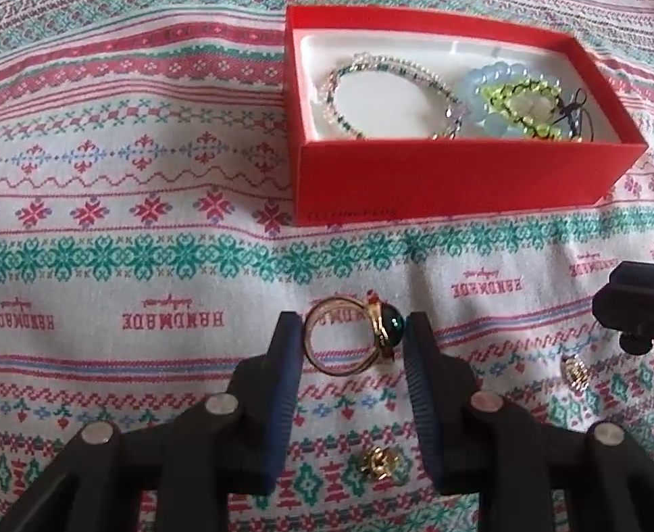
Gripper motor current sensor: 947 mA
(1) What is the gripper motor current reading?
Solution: 947 mA
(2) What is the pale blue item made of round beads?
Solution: It looks like a beaded bracelet.
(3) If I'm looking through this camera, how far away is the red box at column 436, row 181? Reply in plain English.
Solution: The red box at column 436, row 181 lies at roughly 16.3 centimeters from the camera.
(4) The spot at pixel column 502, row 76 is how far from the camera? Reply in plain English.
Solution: The spot at pixel column 502, row 76 is at a depth of 18.6 centimeters.
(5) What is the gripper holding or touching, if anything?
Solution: A gold-coloured ring with a dark green stone
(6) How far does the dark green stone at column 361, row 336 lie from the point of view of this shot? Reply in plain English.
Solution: From where the picture was taken, the dark green stone at column 361, row 336 is about 16.8 centimeters away.
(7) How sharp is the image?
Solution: A little soft and grainy
